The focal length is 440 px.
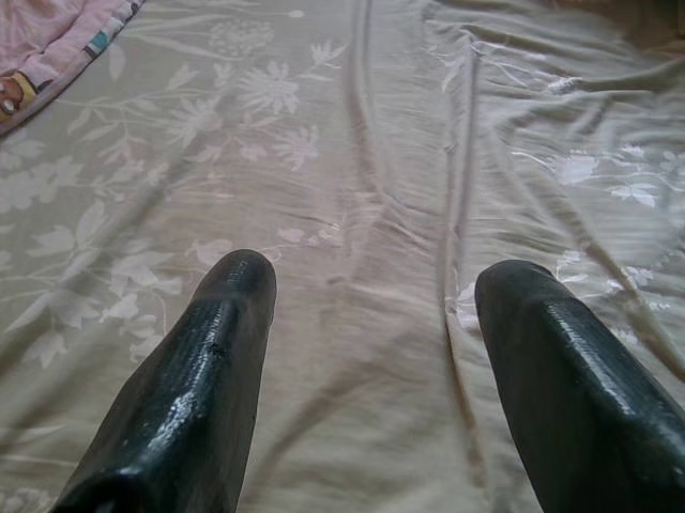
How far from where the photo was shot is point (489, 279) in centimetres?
10.0

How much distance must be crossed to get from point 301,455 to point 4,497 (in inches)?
8.44

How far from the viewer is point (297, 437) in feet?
1.118

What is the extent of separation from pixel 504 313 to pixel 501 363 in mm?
12

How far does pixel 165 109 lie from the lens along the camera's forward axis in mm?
528

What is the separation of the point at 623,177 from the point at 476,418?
36.4 cm

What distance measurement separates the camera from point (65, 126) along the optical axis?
50.4 centimetres

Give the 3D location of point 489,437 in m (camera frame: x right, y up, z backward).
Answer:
(0.113, -0.143, -0.342)

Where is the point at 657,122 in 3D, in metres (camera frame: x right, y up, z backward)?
(0.415, 0.181, -0.574)

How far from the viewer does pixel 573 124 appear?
563 millimetres

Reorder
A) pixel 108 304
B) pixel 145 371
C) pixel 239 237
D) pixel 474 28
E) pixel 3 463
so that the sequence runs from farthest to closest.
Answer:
pixel 474 28 > pixel 239 237 > pixel 108 304 > pixel 3 463 > pixel 145 371

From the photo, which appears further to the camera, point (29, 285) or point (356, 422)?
point (29, 285)

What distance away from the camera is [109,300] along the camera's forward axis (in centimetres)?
39.2

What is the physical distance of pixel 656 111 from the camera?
23.06 inches

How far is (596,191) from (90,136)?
1.942ft

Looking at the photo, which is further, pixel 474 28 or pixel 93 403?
pixel 474 28

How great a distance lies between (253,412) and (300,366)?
0.293m

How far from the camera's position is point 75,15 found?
0.578m

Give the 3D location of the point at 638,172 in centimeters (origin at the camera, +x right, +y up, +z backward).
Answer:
(35.6, 10.4, -52.6)

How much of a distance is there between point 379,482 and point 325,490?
0.134 feet

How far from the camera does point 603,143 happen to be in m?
0.550

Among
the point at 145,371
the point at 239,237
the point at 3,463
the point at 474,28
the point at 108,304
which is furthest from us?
the point at 474,28

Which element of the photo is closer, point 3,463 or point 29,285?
point 3,463
